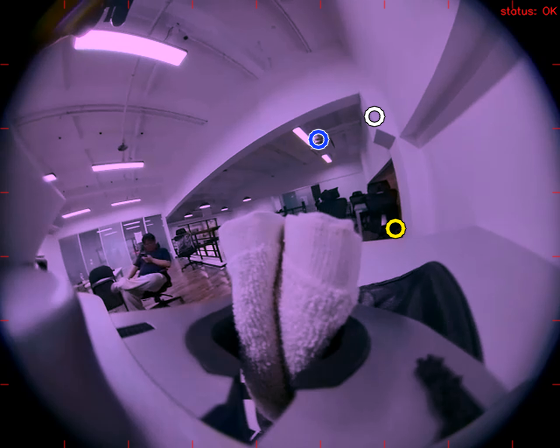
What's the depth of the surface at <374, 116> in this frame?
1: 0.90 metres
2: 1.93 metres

1

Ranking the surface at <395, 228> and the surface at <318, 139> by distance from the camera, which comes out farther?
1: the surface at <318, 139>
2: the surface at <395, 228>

1

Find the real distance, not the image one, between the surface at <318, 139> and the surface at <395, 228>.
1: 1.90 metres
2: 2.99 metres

2

